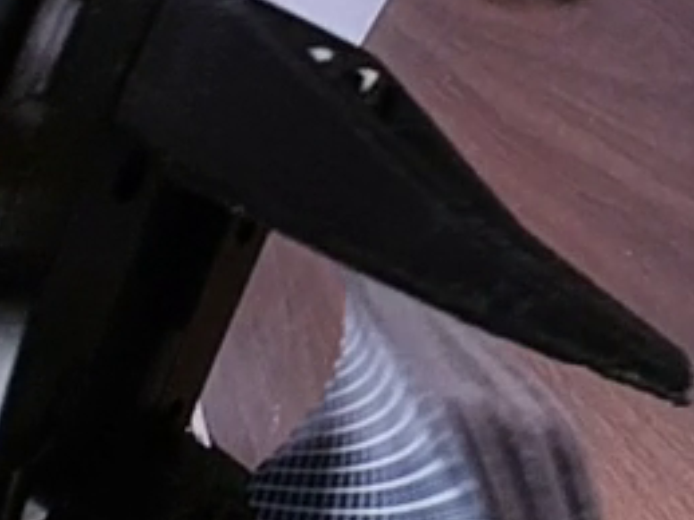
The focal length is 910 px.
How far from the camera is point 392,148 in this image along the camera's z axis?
4.06 inches

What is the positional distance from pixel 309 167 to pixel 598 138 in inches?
7.32

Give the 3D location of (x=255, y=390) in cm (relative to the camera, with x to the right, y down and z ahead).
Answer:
(-4.5, 6.2, 43.6)

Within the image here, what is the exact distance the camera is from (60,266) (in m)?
0.110

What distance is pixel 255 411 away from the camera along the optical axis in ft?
1.400

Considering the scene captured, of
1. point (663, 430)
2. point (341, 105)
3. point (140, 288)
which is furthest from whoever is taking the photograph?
point (663, 430)

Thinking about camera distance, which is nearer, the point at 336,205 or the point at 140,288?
the point at 336,205

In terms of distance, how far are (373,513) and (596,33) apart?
228 millimetres

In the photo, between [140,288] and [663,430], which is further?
[663,430]

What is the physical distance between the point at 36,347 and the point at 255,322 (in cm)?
35.1

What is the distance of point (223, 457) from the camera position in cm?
17.1

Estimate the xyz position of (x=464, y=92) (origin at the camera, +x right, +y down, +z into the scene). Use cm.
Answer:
(4.6, -6.6, 35.1)

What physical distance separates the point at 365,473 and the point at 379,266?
24 mm

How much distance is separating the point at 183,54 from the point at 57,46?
0.022 meters

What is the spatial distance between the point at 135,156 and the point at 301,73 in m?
0.025

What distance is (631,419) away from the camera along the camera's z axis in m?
0.220

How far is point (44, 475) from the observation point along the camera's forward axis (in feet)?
0.451

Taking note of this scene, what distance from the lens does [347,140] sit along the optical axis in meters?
0.101

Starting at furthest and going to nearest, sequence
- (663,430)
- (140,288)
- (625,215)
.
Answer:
(625,215) > (663,430) > (140,288)

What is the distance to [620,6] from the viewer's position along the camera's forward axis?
28.1cm

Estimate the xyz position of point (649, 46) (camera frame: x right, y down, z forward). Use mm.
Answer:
(91, -65, 260)

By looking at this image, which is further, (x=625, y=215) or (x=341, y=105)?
(x=625, y=215)

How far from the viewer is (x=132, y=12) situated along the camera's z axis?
0.334ft
